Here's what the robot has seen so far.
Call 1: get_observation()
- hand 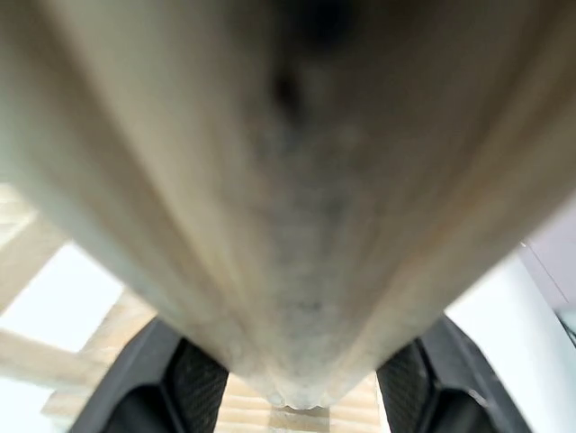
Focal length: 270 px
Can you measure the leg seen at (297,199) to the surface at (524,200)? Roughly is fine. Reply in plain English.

The vector from the leg seen at (297,199) to the surface at (524,200) has a length of 3 centimetres.

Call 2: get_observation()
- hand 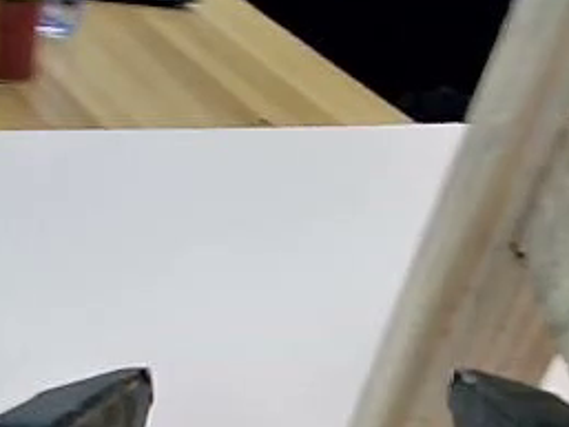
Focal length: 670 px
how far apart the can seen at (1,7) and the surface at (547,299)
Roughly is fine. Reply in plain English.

The distance from the can seen at (1,7) to the surface at (547,299) is 37 centimetres.

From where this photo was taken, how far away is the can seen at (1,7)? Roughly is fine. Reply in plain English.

The distance between the lens and the can seen at (1,7) is 40 centimetres.

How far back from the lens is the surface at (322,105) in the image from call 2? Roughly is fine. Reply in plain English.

The surface at (322,105) in the image from call 2 is at a depth of 55 centimetres.

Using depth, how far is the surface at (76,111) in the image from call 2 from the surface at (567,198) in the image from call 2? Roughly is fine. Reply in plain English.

The direct distance between the surface at (76,111) in the image from call 2 and the surface at (567,198) in the image from call 2 works out to 34 centimetres.

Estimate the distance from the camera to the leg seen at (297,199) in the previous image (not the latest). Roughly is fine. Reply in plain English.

Looking through the camera, the leg seen at (297,199) in the previous image (not the latest) is about 4 centimetres away.

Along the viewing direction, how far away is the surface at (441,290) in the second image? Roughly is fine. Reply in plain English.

The depth of the surface at (441,290) in the second image is 14 centimetres.

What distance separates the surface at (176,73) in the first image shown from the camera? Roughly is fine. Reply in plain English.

The distance from the camera to the surface at (176,73) in the first image shown is 4 centimetres.

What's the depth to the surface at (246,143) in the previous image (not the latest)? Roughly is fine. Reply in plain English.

The surface at (246,143) in the previous image (not the latest) appears at a camera distance of 4 centimetres.

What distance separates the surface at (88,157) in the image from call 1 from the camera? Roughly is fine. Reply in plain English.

Relative to the camera, the surface at (88,157) in the image from call 1 sits at a depth of 4 centimetres.

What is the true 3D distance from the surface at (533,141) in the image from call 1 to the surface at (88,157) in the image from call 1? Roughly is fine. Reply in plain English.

In the real scene, the surface at (533,141) in the image from call 1 and the surface at (88,157) in the image from call 1 are separated by 6 centimetres, point to point.

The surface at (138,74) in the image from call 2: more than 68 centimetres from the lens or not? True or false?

False

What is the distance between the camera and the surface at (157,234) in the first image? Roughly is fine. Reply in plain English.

Measured from the camera, the surface at (157,234) in the first image is 5 centimetres away.

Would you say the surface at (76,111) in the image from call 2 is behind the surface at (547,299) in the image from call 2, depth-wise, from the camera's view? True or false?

True

